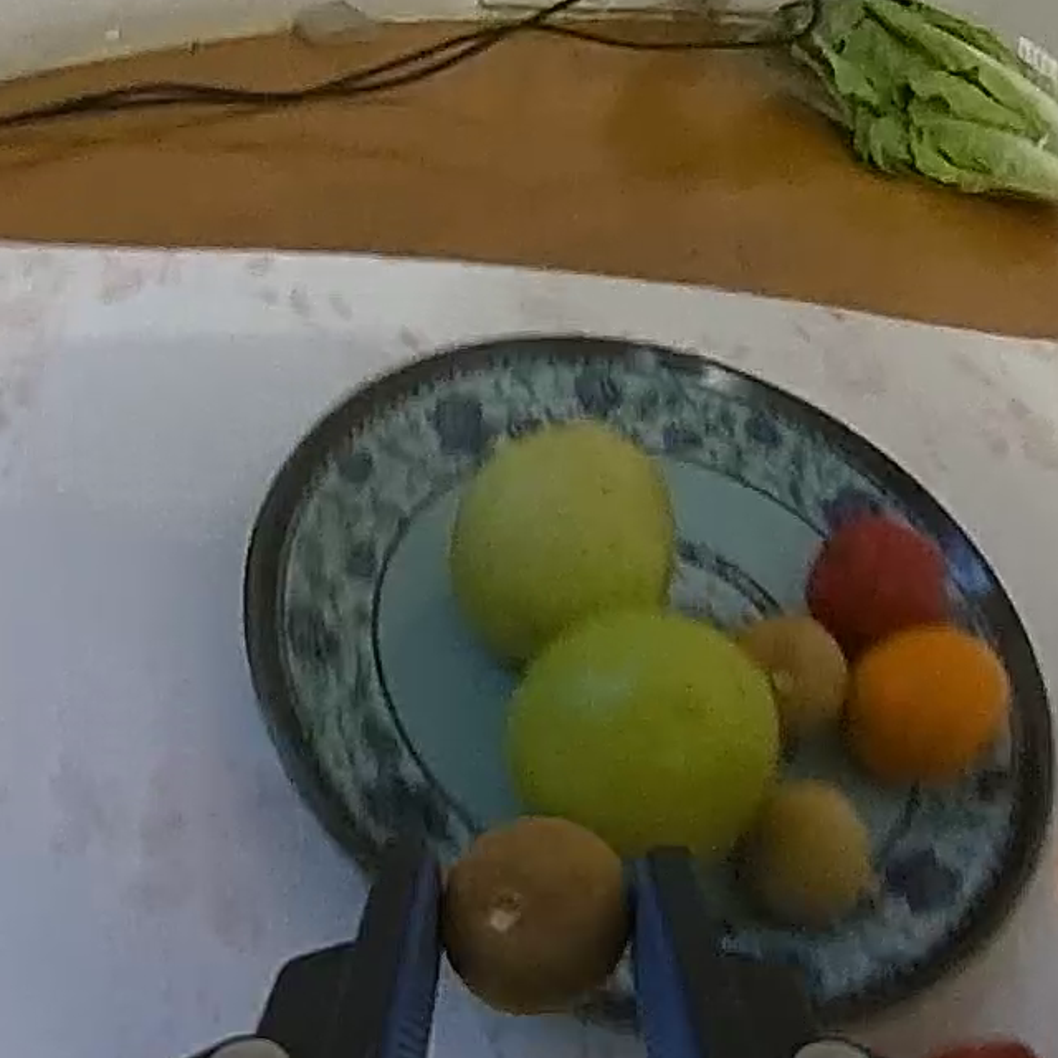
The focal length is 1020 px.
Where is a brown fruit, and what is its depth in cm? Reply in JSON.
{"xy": [810, 843], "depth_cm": 16.7}
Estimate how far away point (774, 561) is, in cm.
23.9
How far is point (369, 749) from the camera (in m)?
0.177
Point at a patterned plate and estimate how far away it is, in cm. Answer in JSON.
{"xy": [379, 686], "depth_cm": 18.9}
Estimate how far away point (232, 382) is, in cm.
24.9
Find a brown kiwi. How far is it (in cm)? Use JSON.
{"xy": [534, 911], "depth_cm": 11.3}
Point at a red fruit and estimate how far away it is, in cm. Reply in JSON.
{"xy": [875, 582], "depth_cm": 20.7}
